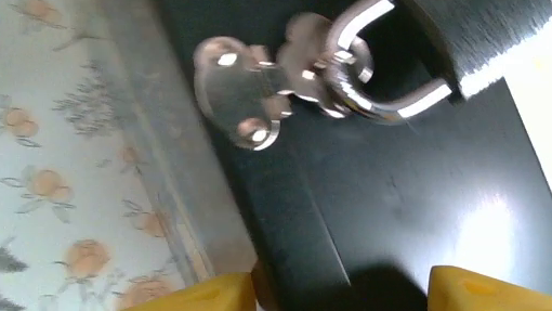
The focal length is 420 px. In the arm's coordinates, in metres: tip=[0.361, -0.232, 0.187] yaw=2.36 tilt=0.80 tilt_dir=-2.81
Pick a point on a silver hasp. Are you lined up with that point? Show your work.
Silver hasp: at (312, 73)
Going straight down, the gripper lands at: (344, 288)
Gap right in the picture ≈ -0.013 m
Gap up in the picture ≈ 0.045 m
Picture right, in the arm's axes = (cos(yaw), sin(yaw)) = (cos(2.36), sin(2.36)) = (-0.710, 0.704)
Picture up, in the arm's axes = (-sin(yaw), cos(yaw)) = (-0.704, -0.710)
Move = gap right × picture right + gap up × picture up = -0.013 × (-0.710, 0.704) + 0.045 × (-0.704, -0.710) = (-0.022, -0.041) m
Target = tip + move = (0.361, -0.232) + (-0.022, -0.041) = (0.339, -0.273) m
Length of the move = √((-0.022)² + (-0.041)²) = 0.047 m
Lined up (within 0.02 m)? 0.047 ≥ 0.02, so no
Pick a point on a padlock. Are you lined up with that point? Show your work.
Padlock: at (473, 3)
Going straight down, the gripper lands at: (344, 288)
Gap right in the picture ≈ 0.014 m
Gap up in the picture ≈ 0.057 m
Picture right, in the arm's axes = (cos(yaw), sin(yaw)) = (cos(2.36), sin(2.36)) = (-0.710, 0.704)
Picture up, in the arm's axes = (-sin(yaw), cos(yaw)) = (-0.704, -0.710)
Move = gap right × picture right + gap up × picture up = 0.014 × (-0.710, 0.704) + 0.057 × (-0.704, -0.710) = (-0.050, -0.031) m
Target = tip + move = (0.361, -0.232) + (-0.050, -0.031) = (0.311, -0.263) m
Length of the move = √((-0.050)² + (-0.031)²) = 0.059 m
Lined up (within 0.02 m)? 0.059 ≥ 0.02, so no
